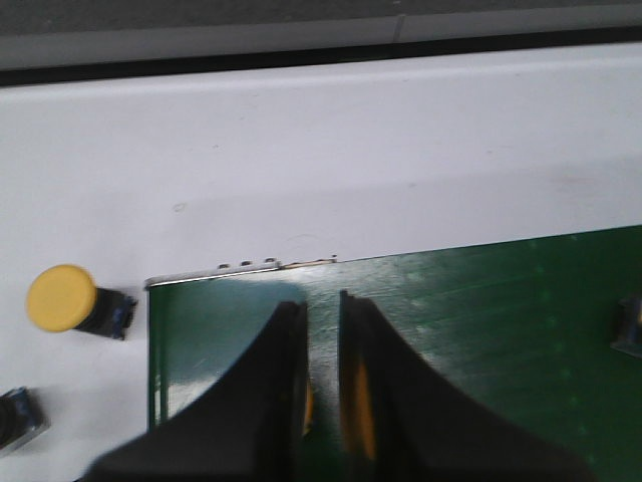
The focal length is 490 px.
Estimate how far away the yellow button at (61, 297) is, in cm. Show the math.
Actual size: about 3.7 cm
Opposite edges: (39, 275), (83, 319)
Apparent size = sqrt((83 - 39)^2 + (319 - 275)^2) = 62 px
Depth = focal length * actual size / apparent size = 490 * 3.7 / 62 = 29.2 cm
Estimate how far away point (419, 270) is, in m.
0.291
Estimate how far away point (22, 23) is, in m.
0.346
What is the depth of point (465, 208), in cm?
37.7
